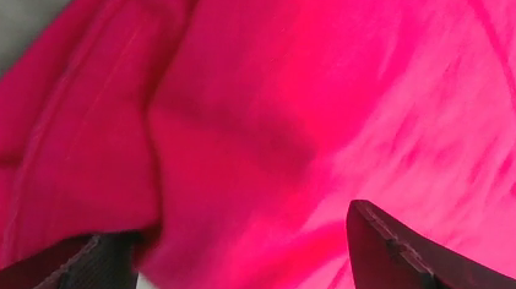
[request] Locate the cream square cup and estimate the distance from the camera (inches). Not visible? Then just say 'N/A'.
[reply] N/A
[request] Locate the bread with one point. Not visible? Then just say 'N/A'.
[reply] N/A
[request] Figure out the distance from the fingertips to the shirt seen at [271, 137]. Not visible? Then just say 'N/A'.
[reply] 1.0 in
